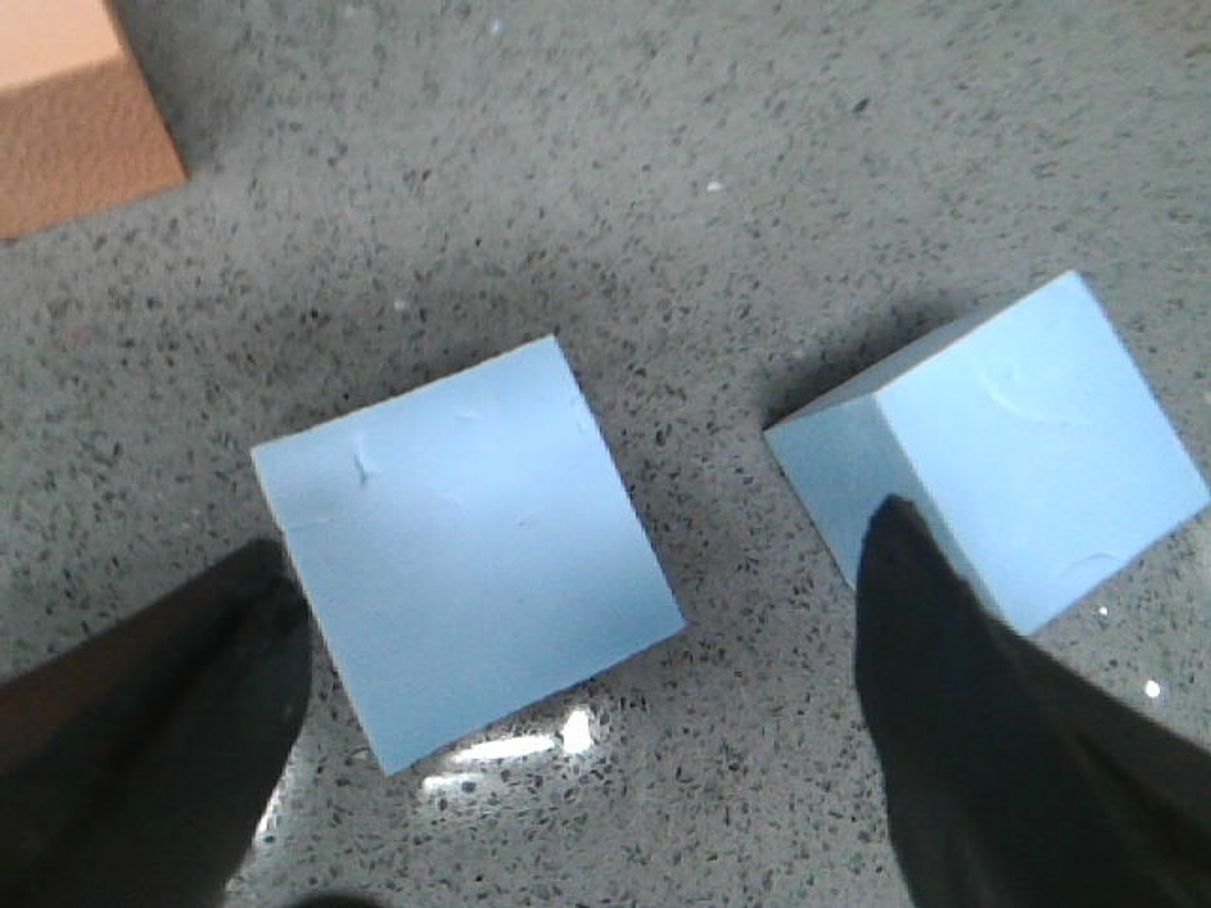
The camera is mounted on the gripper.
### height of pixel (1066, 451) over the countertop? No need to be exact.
It's 58mm up.

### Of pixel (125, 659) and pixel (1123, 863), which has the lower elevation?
It's pixel (125, 659).

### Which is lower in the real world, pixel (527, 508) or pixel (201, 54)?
It's pixel (201, 54).

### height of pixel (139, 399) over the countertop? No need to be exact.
Its height is 0mm.

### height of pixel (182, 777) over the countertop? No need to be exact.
It's 136mm up.

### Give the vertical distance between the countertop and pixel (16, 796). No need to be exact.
Its height is 153mm.

